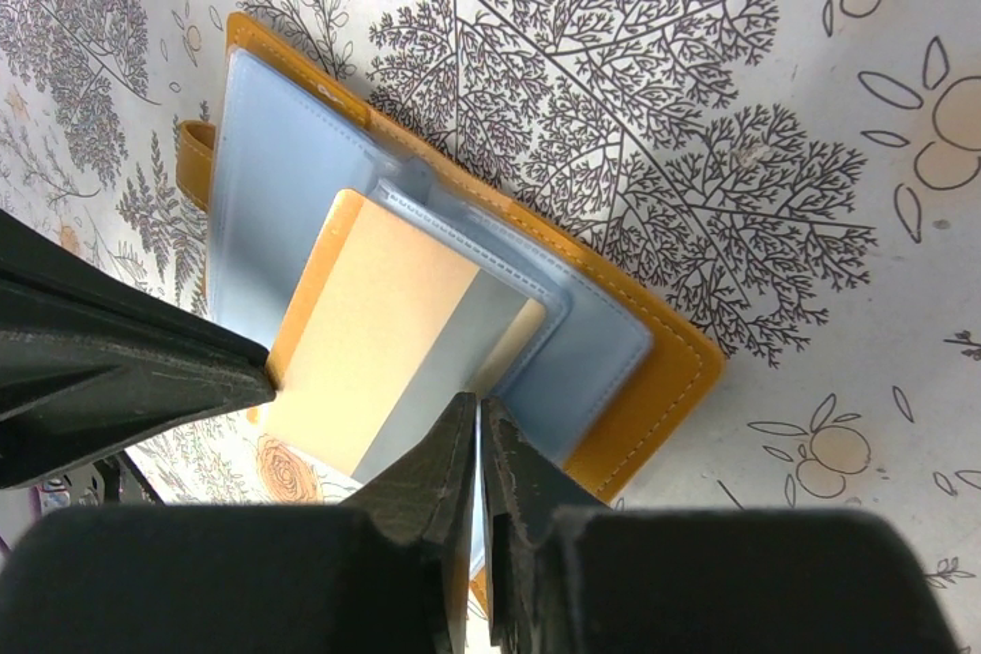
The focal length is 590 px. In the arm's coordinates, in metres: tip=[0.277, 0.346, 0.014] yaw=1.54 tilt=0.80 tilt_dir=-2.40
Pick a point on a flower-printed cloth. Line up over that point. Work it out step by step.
Flower-printed cloth: at (790, 150)
Spot straight below the gripper: (499, 393)
Offset right in the image ~ 0.061 m
Offset up in the image ~ 0.063 m
Image right, in the arm's axes = (cos(yaw), sin(yaw)) = (cos(1.54), sin(1.54)) = (0.031, 1.000)
Image up, in the arm's axes = (-sin(yaw), cos(yaw)) = (-1.000, 0.031)
Move = offset right * image right + offset up * image up = 0.061 * (0.031, 1.000) + 0.063 * (-1.000, 0.031) = (-0.061, 0.063) m
Goal = tip + move = (0.277, 0.346) + (-0.061, 0.063) = (0.216, 0.409) m
Distance to move = sqrt((-0.061)**2 + 0.063**2) = 0.088 m
Lined up before the move (within 0.02 m)? 0.088 >= 0.02, so no
